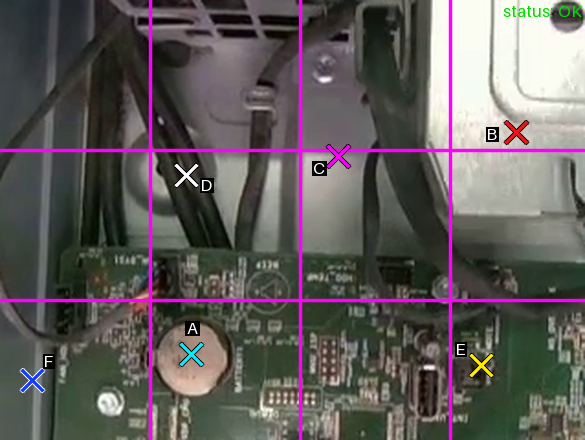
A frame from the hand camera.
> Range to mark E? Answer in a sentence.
I'd say 20.4 centimeters.
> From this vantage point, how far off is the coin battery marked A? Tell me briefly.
Depth: 20.5 centimeters.
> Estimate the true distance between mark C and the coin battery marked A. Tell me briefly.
Around 7.3 centimeters, point to point.
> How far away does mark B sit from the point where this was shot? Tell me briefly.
Looks like 12.5 centimeters.
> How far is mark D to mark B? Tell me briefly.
~12.0 centimeters
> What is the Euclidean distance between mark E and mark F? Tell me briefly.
Roughly 12.5 centimeters in a straight line.
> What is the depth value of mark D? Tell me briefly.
Maybe 22.1 centimeters.
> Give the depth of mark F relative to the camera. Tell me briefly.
Roughly 20.4 centimeters from the viewpoint.
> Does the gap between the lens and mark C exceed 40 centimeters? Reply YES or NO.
NO
